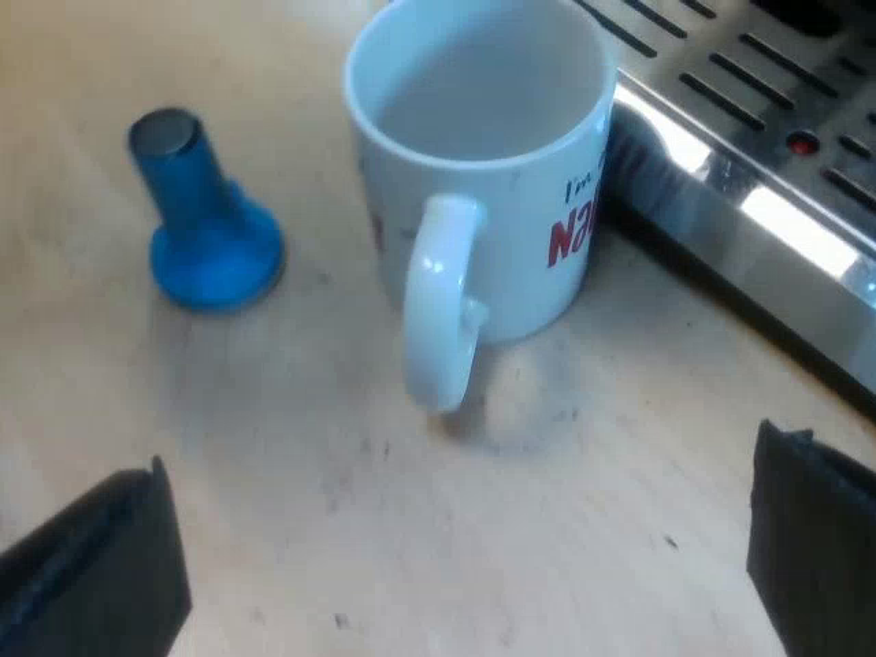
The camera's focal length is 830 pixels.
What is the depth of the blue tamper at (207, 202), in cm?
30.1
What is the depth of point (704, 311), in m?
0.31
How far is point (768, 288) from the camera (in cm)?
27.4
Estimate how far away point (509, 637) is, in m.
0.25
